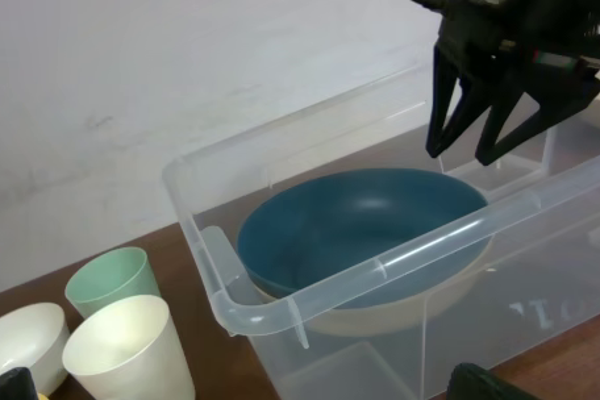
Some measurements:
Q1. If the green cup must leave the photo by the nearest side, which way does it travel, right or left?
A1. left

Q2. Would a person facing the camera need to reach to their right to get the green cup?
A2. yes

